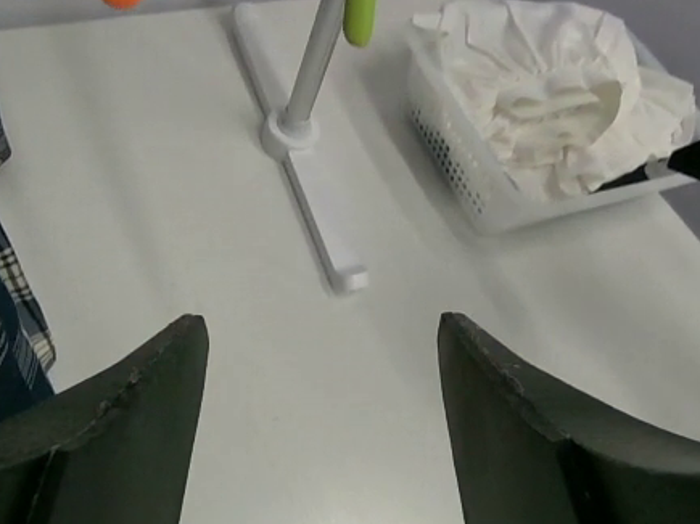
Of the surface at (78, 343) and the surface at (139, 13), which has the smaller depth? In the comparison between the surface at (78, 343) and the surface at (139, 13), the closer to the camera is the surface at (78, 343).
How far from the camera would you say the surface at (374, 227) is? Measured from the camera, the surface at (374, 227) is 62.1 centimetres away.
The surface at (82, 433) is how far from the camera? The distance between the lens and the surface at (82, 433) is 7.7 centimetres.
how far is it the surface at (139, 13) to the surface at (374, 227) The distance of the surface at (139, 13) from the surface at (374, 227) is about 35.6 centimetres.
